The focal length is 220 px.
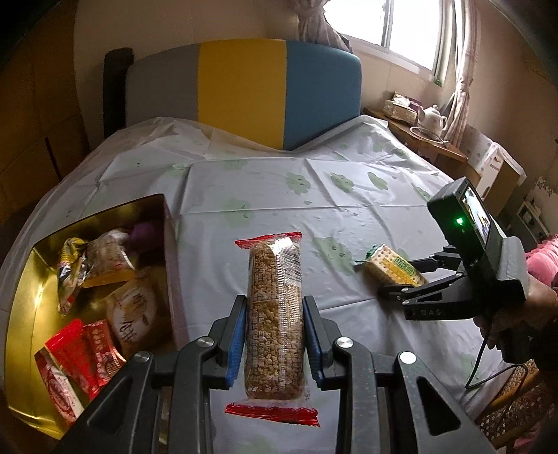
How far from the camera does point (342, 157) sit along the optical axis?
0.733 m

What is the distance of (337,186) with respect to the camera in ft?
1.252

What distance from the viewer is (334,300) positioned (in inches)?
8.72

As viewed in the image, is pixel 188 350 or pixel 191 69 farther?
pixel 191 69

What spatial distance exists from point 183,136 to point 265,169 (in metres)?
0.430

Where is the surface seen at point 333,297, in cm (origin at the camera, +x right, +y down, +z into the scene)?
(6.7, 5.9, 22.4)

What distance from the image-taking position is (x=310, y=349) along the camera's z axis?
0.080 metres

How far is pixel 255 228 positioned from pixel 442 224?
0.221 m

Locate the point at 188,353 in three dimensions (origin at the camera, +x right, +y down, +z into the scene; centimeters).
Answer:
(-3.1, 4.0, 6.6)

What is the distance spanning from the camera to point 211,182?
355 mm

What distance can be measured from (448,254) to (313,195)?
23.5cm

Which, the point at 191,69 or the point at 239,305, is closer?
the point at 239,305

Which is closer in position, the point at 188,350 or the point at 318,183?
the point at 188,350

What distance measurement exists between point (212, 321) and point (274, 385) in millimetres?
131

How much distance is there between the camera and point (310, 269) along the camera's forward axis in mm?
249

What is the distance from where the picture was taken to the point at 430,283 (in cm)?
16.9

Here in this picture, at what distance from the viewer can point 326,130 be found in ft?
2.867
